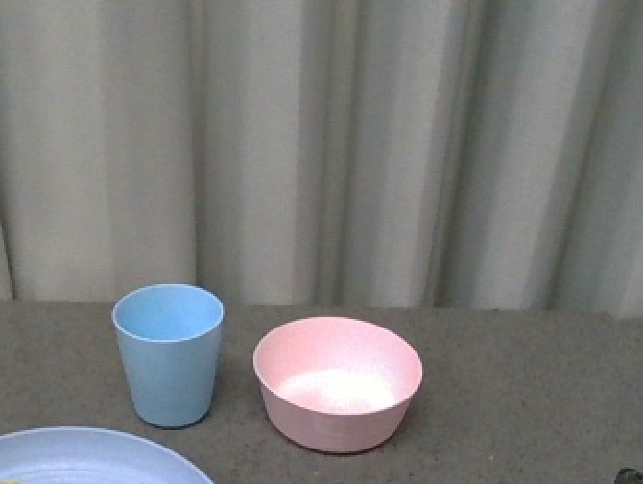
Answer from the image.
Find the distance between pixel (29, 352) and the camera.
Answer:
24 inches
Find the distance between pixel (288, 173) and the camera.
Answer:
26 inches
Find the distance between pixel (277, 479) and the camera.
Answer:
19 inches
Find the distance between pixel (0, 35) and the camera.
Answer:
23 inches
